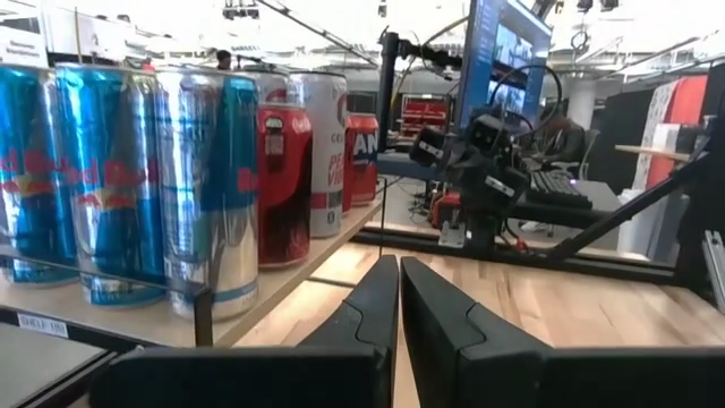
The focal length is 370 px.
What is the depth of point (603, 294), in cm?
60.6
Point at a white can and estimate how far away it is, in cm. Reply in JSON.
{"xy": [318, 88], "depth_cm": 32.4}
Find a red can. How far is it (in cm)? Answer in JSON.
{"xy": [286, 128], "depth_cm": 25.6}
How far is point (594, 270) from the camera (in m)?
0.68
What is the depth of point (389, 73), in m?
1.21
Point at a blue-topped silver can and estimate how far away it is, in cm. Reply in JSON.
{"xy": [36, 224], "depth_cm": 23.8}
